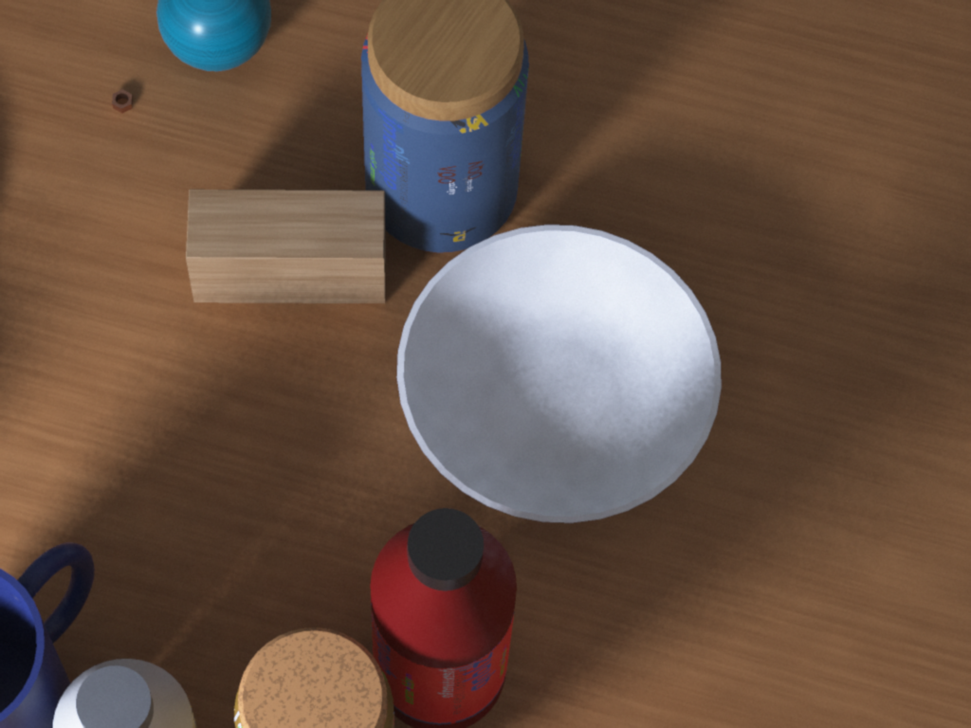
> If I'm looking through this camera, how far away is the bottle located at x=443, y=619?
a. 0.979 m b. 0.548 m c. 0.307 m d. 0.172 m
a
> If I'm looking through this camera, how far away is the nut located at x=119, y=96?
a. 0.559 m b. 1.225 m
b
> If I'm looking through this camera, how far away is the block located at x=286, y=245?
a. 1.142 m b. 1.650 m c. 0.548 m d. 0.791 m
a
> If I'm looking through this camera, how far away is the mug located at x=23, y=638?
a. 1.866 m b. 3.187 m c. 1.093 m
c
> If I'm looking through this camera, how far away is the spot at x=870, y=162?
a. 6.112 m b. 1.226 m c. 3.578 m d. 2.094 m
b
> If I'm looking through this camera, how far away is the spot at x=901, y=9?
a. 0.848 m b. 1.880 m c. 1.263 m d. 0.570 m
c
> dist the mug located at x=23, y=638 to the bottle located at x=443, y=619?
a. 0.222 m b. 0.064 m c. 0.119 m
a
